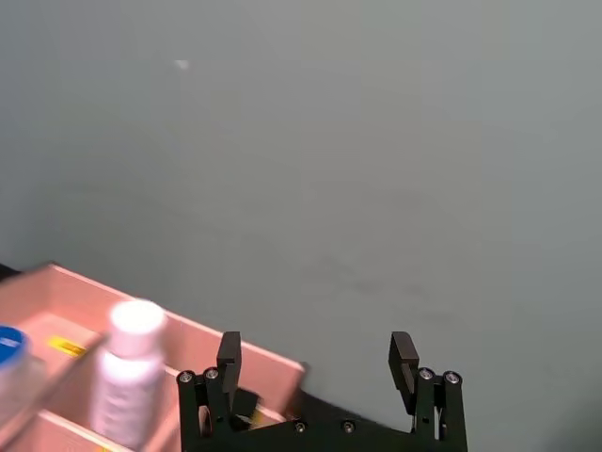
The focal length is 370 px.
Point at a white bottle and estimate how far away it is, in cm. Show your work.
Position in the image: (130, 372)
Edge pixels: (97, 365), (161, 379)
Size in the image = √((161 − 97)² + (379 − 365)²) = 66 px
Physical size ≈ 4.3 cm
Distance from the camera = focal length × physical size ÷ size in the image = 370 × 4.3 ÷ 66 = 24.1 cm
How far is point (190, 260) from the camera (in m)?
0.51
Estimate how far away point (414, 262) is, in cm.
43.6
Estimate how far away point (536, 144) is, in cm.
37.7
